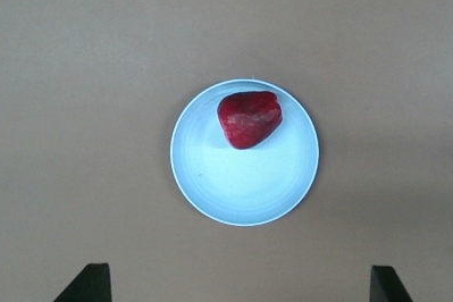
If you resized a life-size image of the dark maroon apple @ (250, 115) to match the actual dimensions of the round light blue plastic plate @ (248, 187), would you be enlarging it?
yes

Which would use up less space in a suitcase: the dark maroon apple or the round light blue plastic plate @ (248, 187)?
the dark maroon apple

